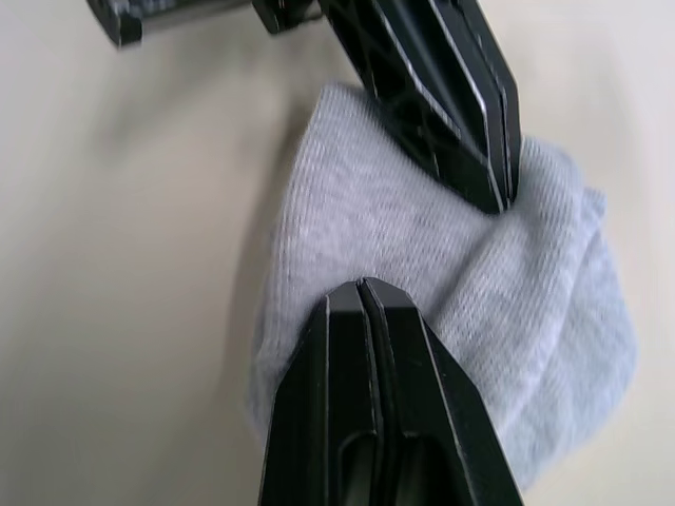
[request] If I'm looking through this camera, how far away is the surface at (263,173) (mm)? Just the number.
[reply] 122
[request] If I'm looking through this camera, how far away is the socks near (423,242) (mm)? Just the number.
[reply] 104
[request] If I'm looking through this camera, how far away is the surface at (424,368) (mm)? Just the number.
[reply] 65
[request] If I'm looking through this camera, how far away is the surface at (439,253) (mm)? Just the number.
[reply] 103
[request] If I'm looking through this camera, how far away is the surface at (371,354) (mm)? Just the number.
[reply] 66
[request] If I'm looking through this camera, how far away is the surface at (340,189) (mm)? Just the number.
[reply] 103
